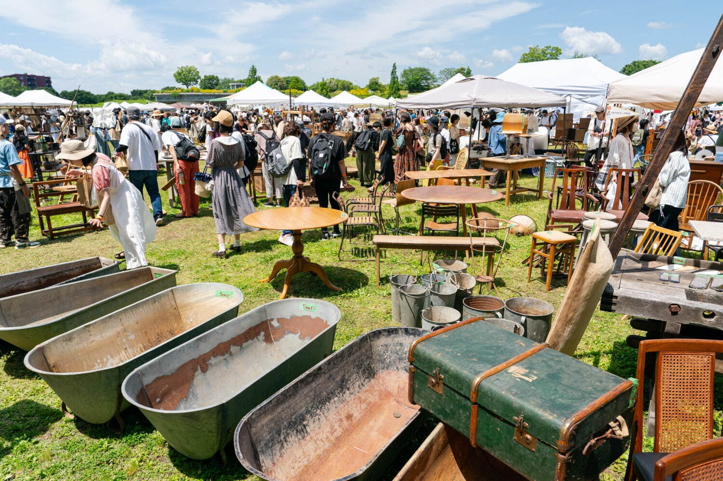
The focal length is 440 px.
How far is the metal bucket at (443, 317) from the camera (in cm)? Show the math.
Edges: (421, 318), (461, 316)
True size ≈ 40.2 cm
Apparent size = sqrt((461 - 421)^2 + (318 - 316)^2) = 40 px
Distance from the camera = focal length * true size / apparent size = 440 * 40.2 / 40 = 442.2 cm
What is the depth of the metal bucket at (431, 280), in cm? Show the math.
Edges: (420, 283), (445, 277)
True size ≈ 29.2 cm
Apparent size = sqrt((445 - 420)^2 + (283 - 277)^2) = 26 px
Distance from the camera = focal length * true size / apparent size = 440 * 29.2 / 26 = 494.2 cm
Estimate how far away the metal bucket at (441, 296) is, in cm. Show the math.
Edges: (429, 290), (457, 290)
True size ≈ 30.0 cm
Apparent size = 457 - 429 = 28 px
Distance from the camera = focal length * true size / apparent size = 440 * 30.0 / 28 = 471.4 cm
